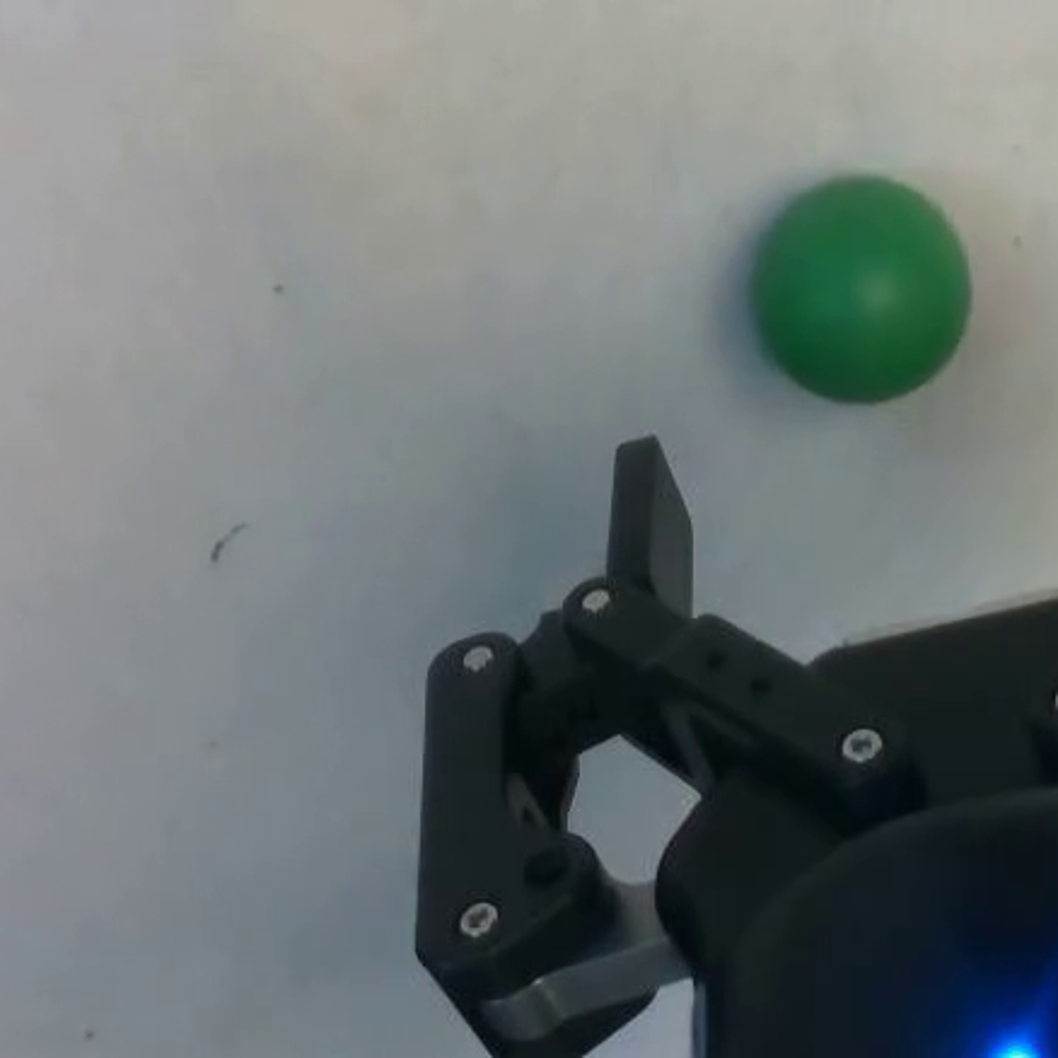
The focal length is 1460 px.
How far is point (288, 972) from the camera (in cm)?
45.9
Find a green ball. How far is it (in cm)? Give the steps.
Position in the image: (863, 283)
Opposite edges: (861, 177), (861, 399)
Apparent size = 399 - 177 = 222 px
Actual size: about 4.2 cm
Depth = focal length * actual size / apparent size = 1460 * 4.2 / 222 = 27.6 cm
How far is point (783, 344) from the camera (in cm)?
28.7
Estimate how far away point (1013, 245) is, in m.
0.310
